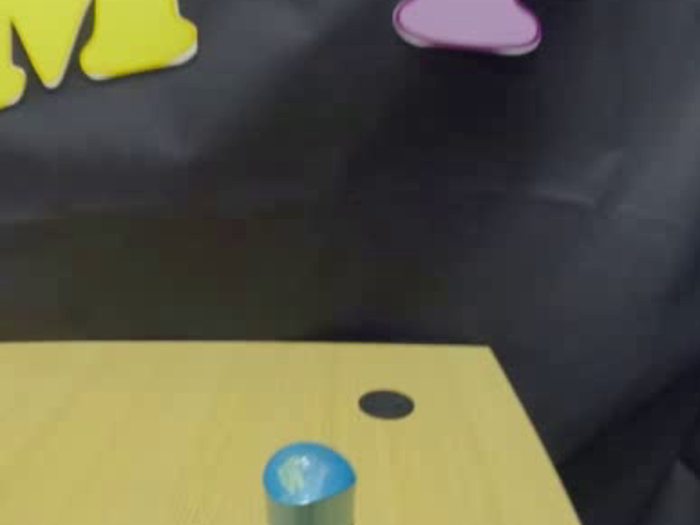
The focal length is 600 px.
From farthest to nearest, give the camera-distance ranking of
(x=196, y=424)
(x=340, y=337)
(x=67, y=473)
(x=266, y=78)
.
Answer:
(x=340, y=337) > (x=266, y=78) > (x=196, y=424) > (x=67, y=473)

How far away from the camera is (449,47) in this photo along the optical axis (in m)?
0.537

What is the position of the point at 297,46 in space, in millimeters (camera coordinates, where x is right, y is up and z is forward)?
(-48, 254, 541)

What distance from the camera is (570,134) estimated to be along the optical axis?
570 millimetres

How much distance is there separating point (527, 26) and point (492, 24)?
0.038 m

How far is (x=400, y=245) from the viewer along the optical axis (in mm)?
603

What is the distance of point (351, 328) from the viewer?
2.087 feet

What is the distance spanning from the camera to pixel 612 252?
0.597m

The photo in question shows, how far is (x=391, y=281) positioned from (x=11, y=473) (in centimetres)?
43.7

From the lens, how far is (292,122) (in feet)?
1.859

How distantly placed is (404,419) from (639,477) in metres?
0.449

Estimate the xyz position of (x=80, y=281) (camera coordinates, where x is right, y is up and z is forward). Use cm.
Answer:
(-33.2, -1.4, 65.1)

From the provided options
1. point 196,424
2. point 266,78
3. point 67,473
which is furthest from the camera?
point 266,78

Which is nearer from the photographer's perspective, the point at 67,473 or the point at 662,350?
the point at 67,473

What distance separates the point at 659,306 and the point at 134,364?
0.616 m

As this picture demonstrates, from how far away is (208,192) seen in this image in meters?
0.598

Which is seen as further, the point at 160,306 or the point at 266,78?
the point at 160,306

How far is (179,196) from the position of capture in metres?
0.602

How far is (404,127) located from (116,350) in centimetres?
43.4

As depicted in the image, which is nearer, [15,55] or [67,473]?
[67,473]

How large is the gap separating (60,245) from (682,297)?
76.0 centimetres

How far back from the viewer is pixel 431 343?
2.085 feet

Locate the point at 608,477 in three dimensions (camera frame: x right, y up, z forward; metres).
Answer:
(0.365, -0.312, 0.671)
